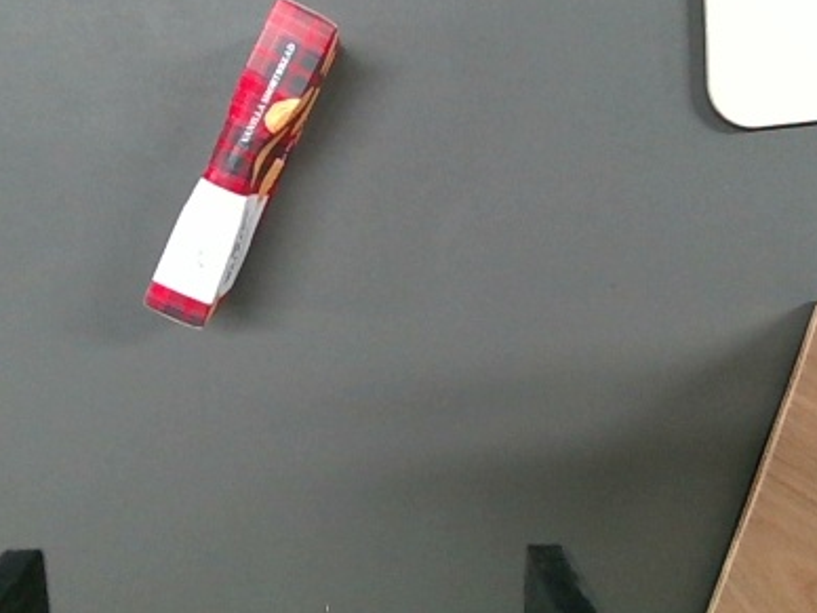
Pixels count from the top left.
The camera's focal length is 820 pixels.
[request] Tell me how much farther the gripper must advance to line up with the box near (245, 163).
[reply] 0.351 metres.
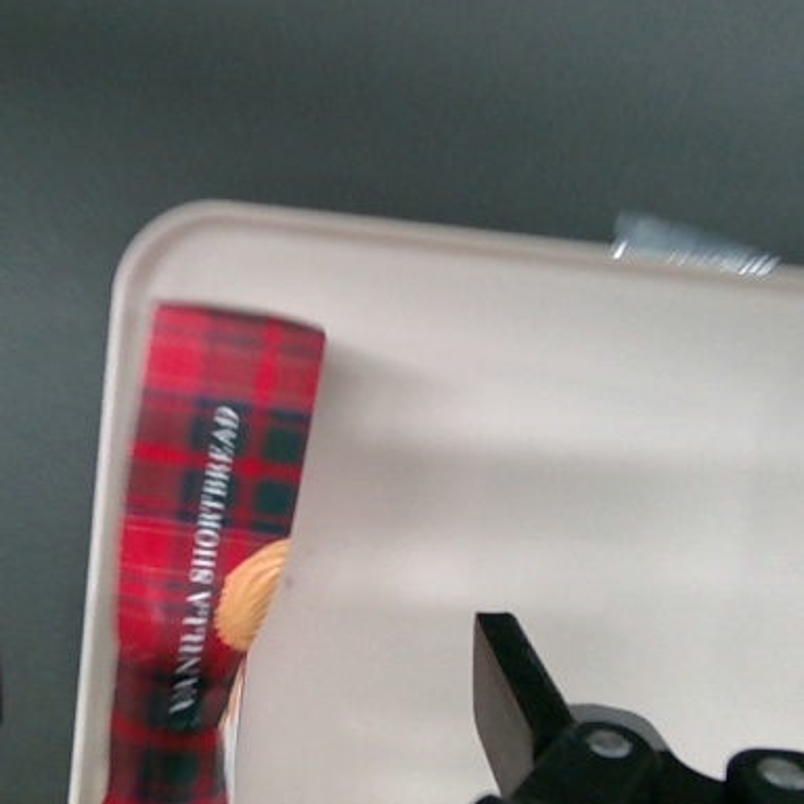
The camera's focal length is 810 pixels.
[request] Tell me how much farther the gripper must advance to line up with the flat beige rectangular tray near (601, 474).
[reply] 0.128 metres.
